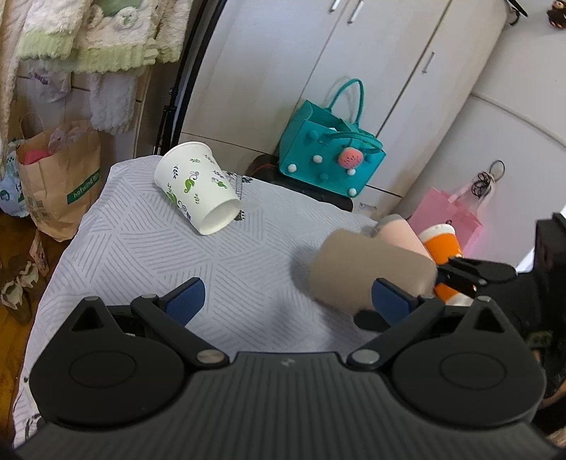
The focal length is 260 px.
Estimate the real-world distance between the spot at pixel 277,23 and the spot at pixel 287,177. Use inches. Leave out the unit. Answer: 19.2
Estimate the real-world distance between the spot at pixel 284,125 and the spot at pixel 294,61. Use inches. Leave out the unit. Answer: 9.0
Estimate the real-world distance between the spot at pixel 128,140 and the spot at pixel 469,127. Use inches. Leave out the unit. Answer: 56.5
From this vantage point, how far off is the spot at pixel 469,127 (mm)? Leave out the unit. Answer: 917
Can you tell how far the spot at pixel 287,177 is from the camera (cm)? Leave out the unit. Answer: 81.0
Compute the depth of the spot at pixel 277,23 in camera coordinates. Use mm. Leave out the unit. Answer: 626
